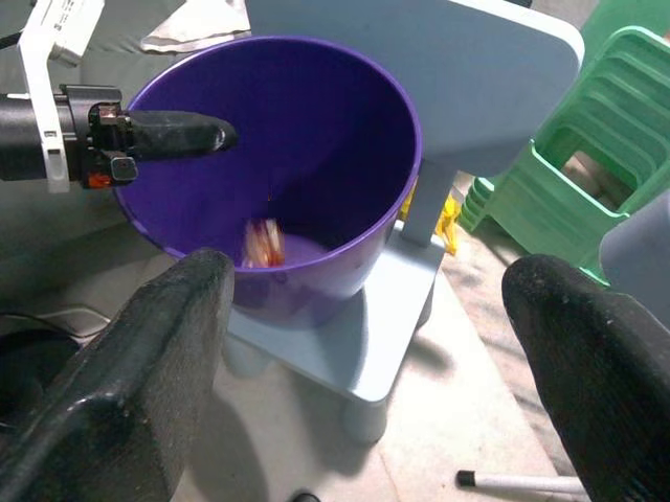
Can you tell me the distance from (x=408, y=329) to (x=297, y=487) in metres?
0.39

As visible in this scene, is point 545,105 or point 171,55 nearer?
point 545,105

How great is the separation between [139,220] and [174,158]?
0.09 meters

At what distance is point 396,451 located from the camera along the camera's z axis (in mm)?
801

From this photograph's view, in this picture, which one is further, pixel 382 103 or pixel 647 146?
pixel 647 146

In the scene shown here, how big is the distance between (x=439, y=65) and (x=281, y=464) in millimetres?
723

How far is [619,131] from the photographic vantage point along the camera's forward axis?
0.65 metres

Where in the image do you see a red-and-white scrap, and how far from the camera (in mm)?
(264,242), 546 mm

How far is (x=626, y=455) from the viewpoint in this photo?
63 mm

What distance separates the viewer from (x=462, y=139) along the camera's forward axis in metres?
0.49

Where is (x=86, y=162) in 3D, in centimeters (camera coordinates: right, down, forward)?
(-13.9, -4.7, 24.0)

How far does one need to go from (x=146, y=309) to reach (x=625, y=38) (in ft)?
2.39

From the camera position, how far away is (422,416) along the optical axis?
83.1cm

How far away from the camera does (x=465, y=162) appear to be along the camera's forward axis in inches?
20.37

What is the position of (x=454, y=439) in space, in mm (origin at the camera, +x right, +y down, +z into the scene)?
(234, 372, 809)

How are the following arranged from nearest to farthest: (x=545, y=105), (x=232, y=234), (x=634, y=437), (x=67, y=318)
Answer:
(x=634, y=437) → (x=545, y=105) → (x=232, y=234) → (x=67, y=318)

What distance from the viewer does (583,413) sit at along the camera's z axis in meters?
0.07

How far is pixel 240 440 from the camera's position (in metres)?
0.81
